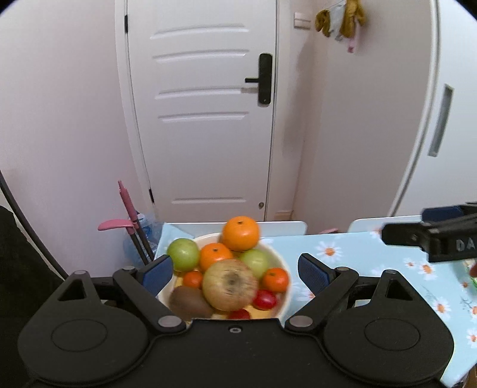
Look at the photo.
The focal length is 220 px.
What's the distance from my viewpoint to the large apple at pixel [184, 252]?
I'd say 0.308 m.
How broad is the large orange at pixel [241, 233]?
I'd put it at 0.058 m.
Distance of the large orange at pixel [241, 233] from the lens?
Somewhere near 0.336 m.
